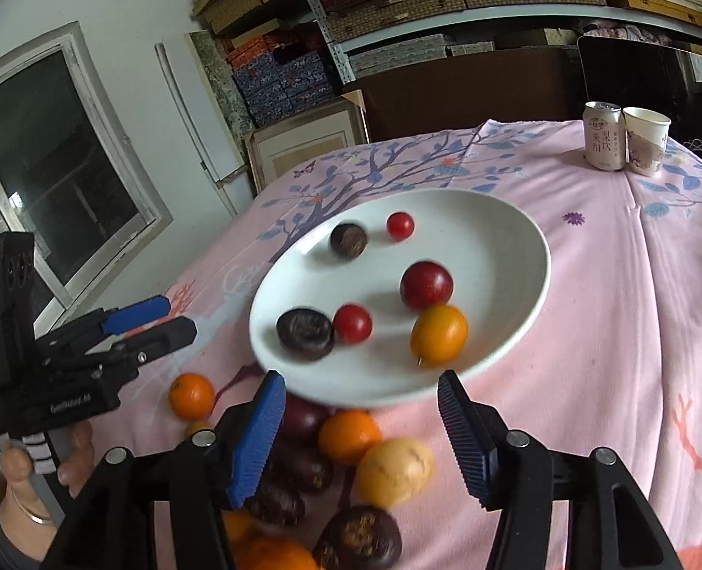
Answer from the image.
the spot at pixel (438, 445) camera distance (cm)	16.7
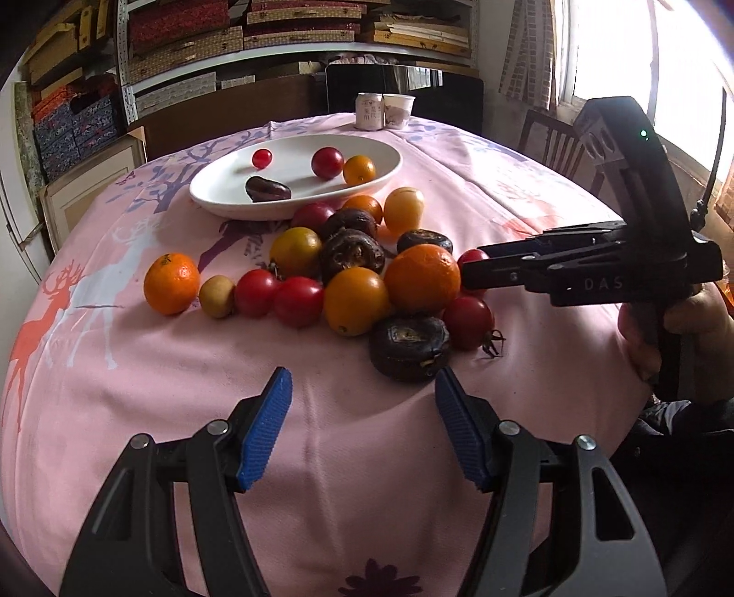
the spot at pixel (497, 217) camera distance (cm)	27.0
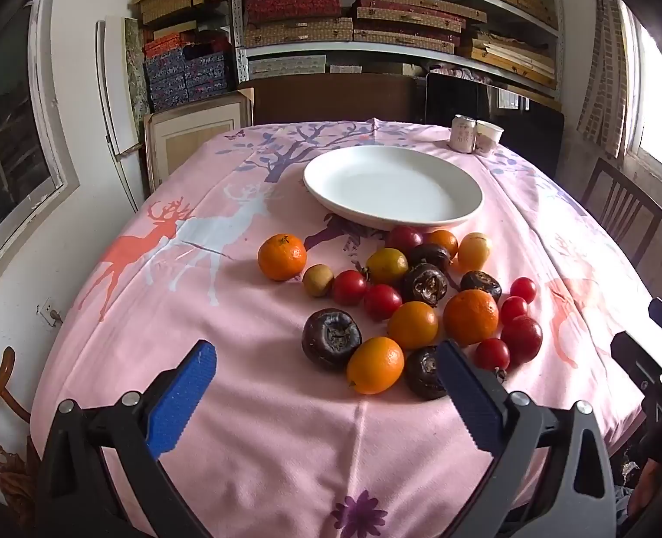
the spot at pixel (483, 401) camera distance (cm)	6.7
